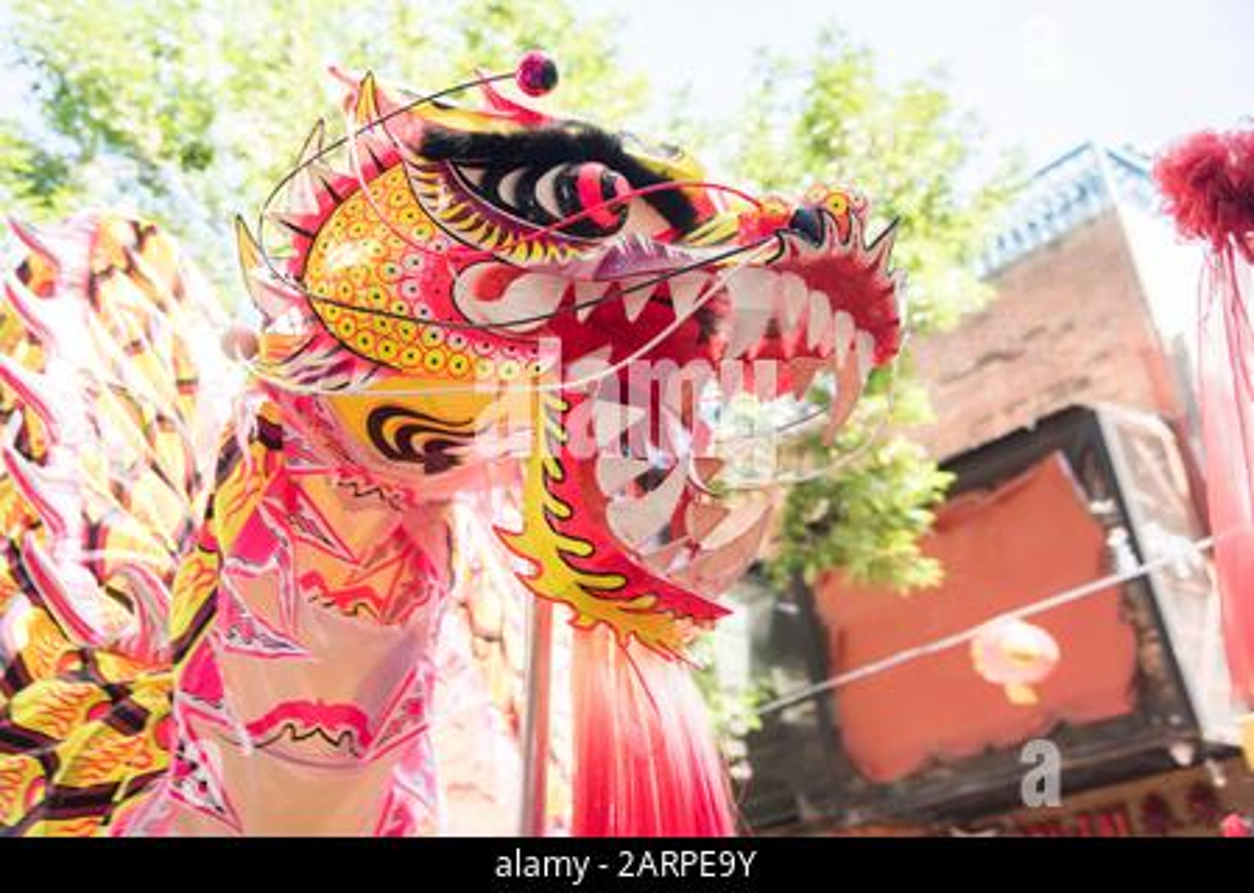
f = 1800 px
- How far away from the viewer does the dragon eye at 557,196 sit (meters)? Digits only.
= 1.969
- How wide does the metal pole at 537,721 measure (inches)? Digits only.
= 1.2
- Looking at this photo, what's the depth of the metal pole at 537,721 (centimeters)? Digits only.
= 212.1
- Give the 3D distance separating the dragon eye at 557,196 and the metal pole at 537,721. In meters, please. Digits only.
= 0.618
